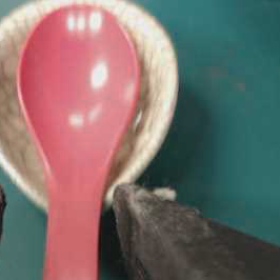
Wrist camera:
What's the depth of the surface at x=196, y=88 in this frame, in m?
0.253 metres
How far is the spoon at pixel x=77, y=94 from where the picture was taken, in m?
0.217 metres
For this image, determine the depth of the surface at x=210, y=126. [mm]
241 millimetres
